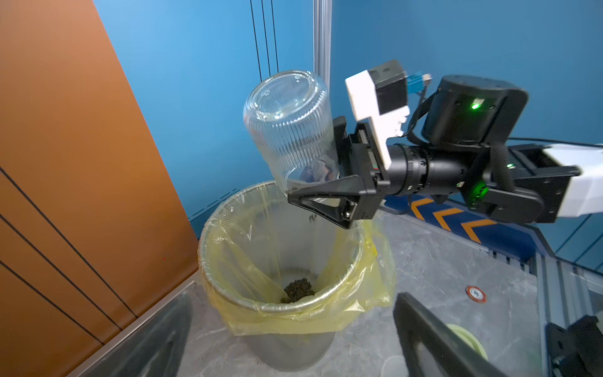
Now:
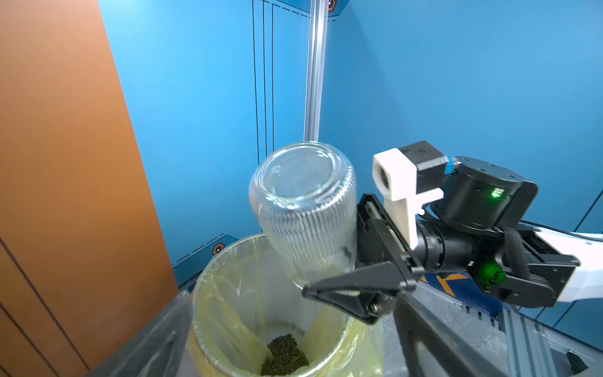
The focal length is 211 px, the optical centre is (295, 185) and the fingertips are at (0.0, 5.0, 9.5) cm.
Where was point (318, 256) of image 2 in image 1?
[298, 164]
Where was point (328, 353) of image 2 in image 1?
[333, 284]
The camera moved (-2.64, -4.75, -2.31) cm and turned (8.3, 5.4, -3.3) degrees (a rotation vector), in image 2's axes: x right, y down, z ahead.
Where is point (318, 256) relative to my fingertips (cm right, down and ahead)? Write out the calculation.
In image 1: (298, 164)
Lens distortion: small, but non-square pixels can throw off triangulation
Depth ≈ 16.2 cm
Right of the camera ≈ 1.8 cm
Down from the camera ≈ 5.1 cm
Offset = (right, down, depth) − fingertips = (1.8, 5.1, 16.2) − (0.0, 5.0, 9.5) = (1.8, 0.1, 6.7) cm
Would the fingertips close on that exact spot? no
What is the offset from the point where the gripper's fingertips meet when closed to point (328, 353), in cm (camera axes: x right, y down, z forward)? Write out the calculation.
In image 1: (333, 284)
Lens distortion: small, but non-square pixels can throw off triangulation
Depth ≈ 27.4 cm
Right of the camera ≈ 4.3 cm
Down from the camera ≈ 20.5 cm
Offset = (right, down, depth) − fingertips = (4.3, 20.5, 27.4) − (0.0, 5.0, 9.5) = (4.3, 15.5, 17.9) cm
Would the fingertips close on that exact spot? no
